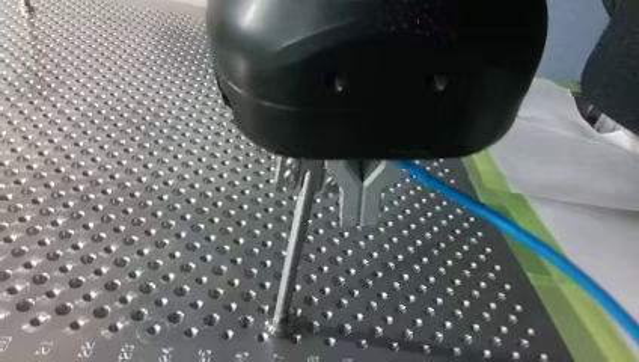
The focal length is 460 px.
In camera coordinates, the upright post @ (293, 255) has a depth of 23.8cm.
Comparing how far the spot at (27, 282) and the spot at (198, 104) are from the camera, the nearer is the spot at (27, 282).
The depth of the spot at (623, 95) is 74.1cm.
